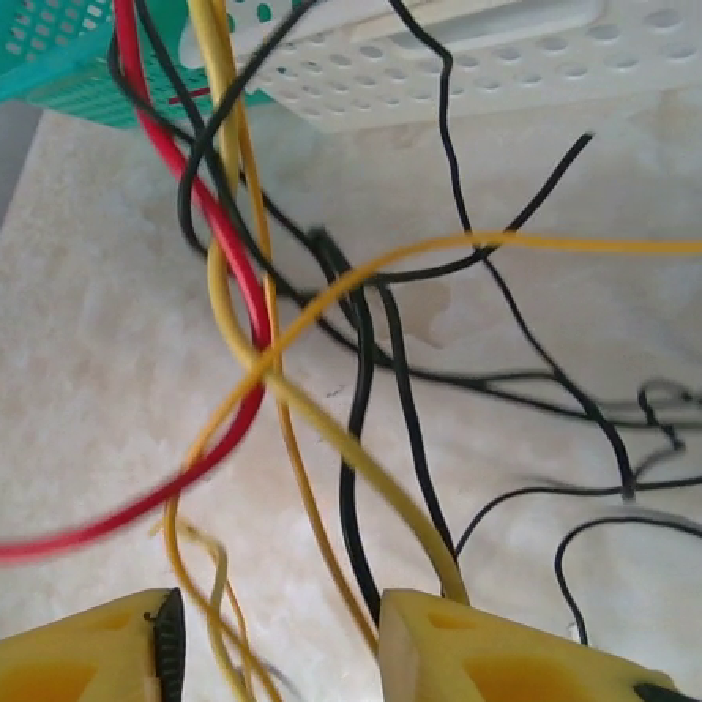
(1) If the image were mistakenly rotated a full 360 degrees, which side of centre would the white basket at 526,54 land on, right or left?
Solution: right
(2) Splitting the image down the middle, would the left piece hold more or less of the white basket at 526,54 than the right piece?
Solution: less
